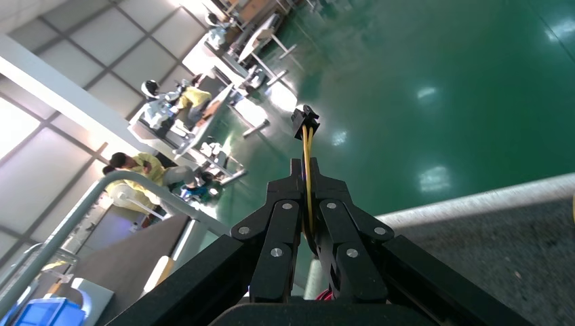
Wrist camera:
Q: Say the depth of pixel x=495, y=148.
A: Roughly 5.2 ft.
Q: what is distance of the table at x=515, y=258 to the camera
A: Depth: 1.4 ft.
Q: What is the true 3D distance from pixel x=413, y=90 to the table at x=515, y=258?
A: That's roughly 7.1 ft.
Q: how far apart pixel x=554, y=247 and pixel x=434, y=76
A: About 7.1 ft apart.
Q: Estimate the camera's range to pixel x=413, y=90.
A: 7.7 ft or so.
